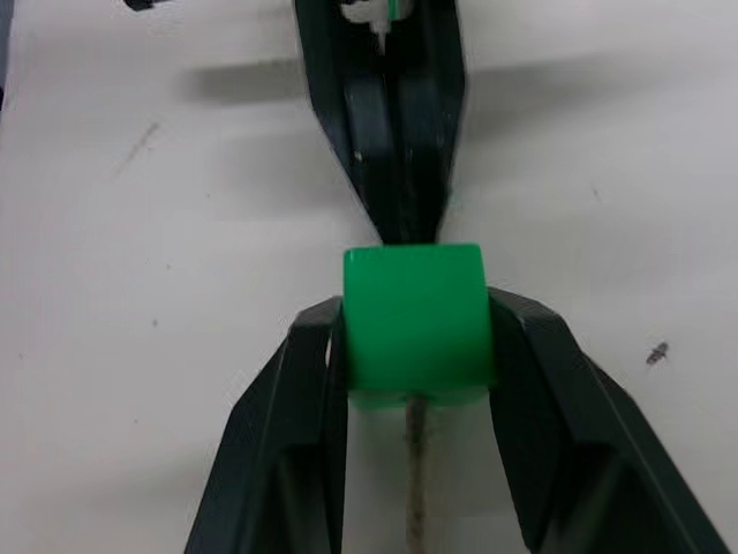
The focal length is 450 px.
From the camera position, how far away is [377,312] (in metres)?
0.082

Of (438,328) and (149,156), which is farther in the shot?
(149,156)

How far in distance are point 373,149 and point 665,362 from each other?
0.084 metres

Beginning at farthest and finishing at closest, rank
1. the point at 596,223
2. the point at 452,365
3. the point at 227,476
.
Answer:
the point at 596,223, the point at 452,365, the point at 227,476

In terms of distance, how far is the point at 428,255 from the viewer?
85 millimetres

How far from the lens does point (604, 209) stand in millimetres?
120

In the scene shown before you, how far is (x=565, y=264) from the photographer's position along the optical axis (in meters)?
0.113

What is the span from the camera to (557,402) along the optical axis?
0.061 meters

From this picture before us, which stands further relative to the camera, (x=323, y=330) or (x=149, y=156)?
(x=149, y=156)

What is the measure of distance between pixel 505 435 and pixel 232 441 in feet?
0.153

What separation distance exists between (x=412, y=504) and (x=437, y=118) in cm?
7.9

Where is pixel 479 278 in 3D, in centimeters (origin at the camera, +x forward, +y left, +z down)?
(8.4, -2.0, 0.1)

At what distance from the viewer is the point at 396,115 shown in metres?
0.099

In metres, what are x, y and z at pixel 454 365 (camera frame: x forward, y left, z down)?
(0.079, -0.015, 0.016)

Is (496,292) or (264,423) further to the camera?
(496,292)

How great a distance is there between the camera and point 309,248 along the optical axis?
0.116 metres

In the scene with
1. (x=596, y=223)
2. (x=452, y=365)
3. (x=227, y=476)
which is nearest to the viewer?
(x=227, y=476)

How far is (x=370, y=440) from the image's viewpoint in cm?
9.4

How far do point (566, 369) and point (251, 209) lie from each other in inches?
3.51

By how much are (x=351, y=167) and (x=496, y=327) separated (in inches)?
1.83

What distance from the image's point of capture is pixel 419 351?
0.080 meters

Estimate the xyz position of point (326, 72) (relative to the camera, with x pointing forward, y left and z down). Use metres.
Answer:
(0.098, 0.009, -0.044)

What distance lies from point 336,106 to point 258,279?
46 millimetres
